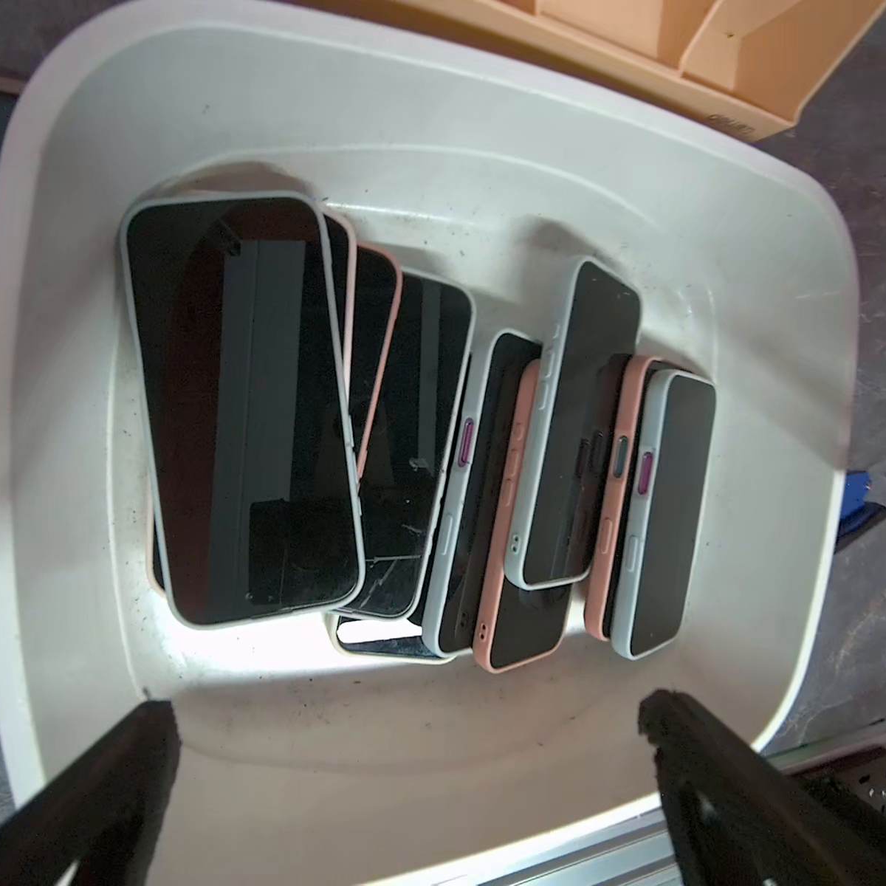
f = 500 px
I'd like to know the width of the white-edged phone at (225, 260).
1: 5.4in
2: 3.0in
2: 3.0in
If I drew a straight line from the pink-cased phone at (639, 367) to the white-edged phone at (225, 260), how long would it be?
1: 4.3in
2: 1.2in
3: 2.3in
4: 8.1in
4: 8.1in
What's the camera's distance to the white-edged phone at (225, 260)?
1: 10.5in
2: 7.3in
2: 7.3in
